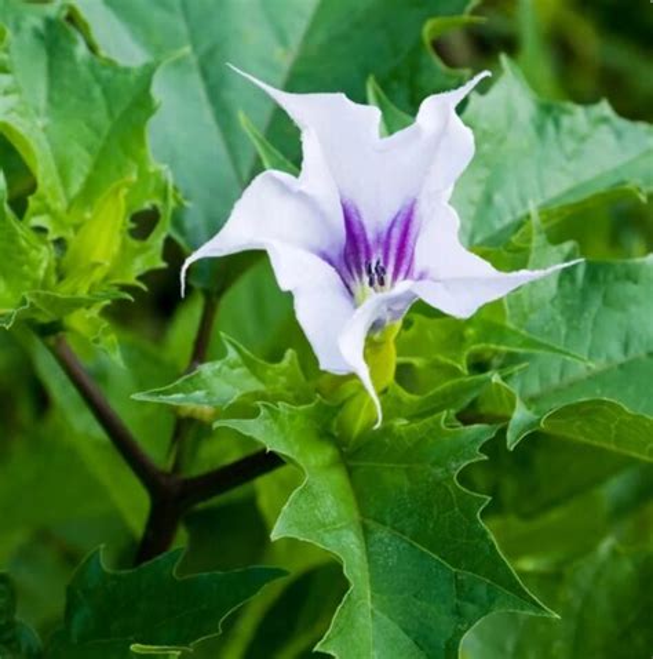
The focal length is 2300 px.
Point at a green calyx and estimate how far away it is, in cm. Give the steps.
Pixel: (380, 379)
Opposite edges: (346, 443), (398, 321)
Apparent span = sqrt((398 - 346)^2 + (443 - 321)^2) = 133 px
Actual span ≈ 2.1 cm
Depth = focal length * actual span / apparent span = 2300 * 2.1 / 133 = 36.3 cm
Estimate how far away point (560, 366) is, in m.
0.412
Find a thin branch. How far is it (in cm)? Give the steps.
Pixel: (192, 366)
Opposite edges: (172, 472), (211, 294)
Apparent span = sqrt((211 - 172)^2 + (472 - 294)^2) = 182 px
Actual span ≈ 3.3 cm
Depth = focal length * actual span / apparent span = 2300 * 3.3 / 182 = 41.7 cm
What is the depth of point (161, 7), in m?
0.462
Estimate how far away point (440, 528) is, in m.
0.353
